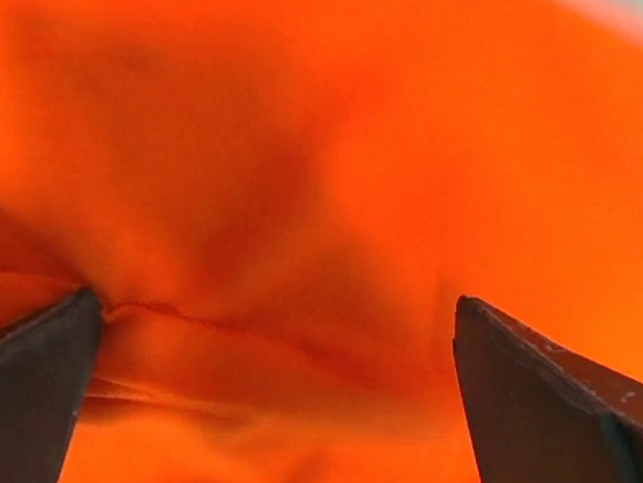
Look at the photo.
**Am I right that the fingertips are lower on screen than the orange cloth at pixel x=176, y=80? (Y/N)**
Y.

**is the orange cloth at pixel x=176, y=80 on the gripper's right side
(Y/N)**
N.

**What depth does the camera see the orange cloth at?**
Approximately 12.7 centimeters.

